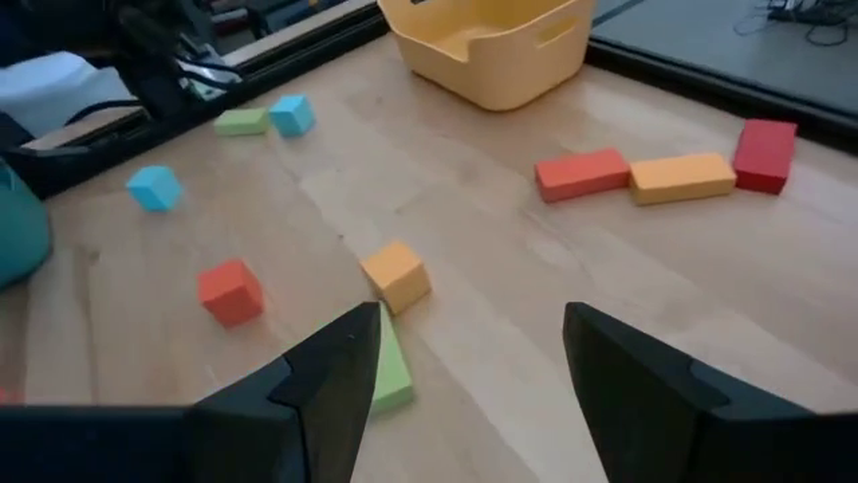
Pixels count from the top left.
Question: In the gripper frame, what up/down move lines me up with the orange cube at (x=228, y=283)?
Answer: down 6.9 cm

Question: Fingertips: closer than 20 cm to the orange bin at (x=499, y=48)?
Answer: no

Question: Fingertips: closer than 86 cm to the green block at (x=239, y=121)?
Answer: yes

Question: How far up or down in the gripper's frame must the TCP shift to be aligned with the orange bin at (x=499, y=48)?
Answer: up 7.9 cm

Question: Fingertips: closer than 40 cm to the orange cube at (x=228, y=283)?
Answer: yes

